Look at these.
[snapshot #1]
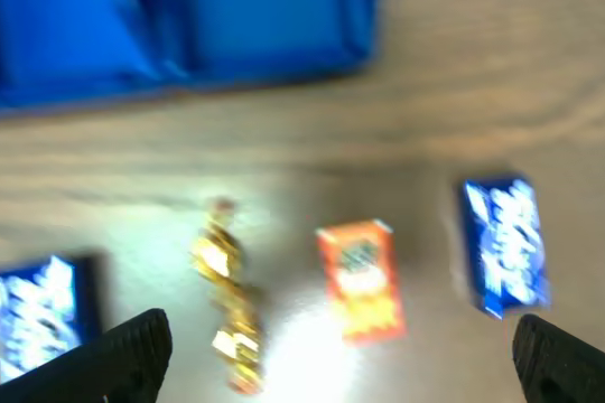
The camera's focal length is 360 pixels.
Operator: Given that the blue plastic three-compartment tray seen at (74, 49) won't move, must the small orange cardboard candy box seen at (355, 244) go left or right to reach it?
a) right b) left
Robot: b
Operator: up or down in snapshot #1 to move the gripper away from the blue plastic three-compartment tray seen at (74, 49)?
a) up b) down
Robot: b
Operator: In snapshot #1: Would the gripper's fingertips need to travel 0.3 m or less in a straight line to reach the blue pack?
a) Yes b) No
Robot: a
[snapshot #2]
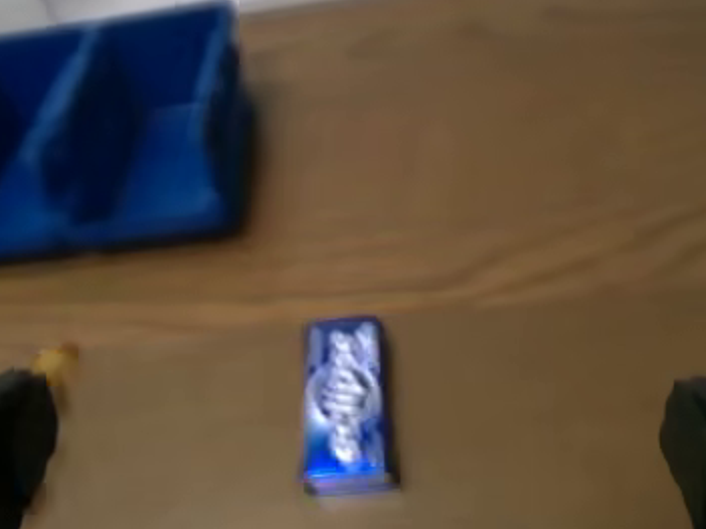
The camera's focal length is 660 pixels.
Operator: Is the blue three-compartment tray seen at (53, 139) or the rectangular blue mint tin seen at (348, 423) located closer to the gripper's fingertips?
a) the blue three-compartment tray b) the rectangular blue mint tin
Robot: b
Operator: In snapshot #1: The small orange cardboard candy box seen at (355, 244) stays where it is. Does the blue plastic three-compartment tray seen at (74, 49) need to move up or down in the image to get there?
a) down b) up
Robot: a
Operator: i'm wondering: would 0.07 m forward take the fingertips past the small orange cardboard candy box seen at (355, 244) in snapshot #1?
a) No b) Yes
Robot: a
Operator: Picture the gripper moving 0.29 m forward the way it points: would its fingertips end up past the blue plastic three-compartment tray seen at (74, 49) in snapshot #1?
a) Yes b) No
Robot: a
